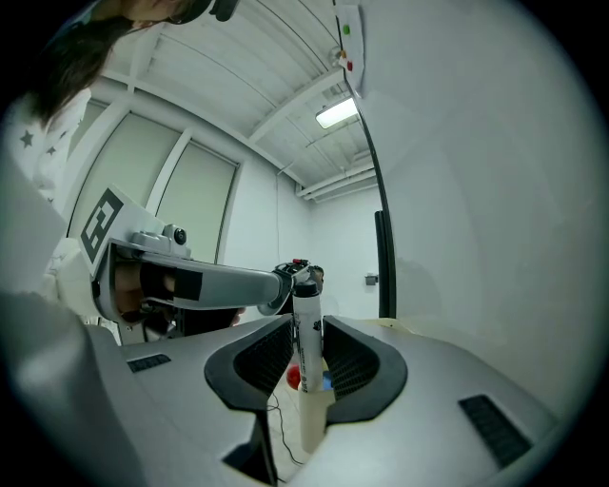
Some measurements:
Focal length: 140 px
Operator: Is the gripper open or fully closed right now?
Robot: It's partly open, with the white cylinder between its fingers.
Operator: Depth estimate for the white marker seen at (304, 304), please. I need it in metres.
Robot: 0.09
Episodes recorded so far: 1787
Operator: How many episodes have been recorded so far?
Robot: 1787 episodes have been recorded so far.
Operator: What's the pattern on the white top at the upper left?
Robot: It has dark stars on it.
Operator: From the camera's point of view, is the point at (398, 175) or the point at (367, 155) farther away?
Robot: point at (367, 155)
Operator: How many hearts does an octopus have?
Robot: An octopus has three hearts.
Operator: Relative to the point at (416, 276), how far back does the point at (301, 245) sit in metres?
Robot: 2.38
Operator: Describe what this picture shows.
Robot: A fisheye wrist-camera view of a gripper with black ribbed fingers around a white cylindrical object, with a person at the left and a white room behind.
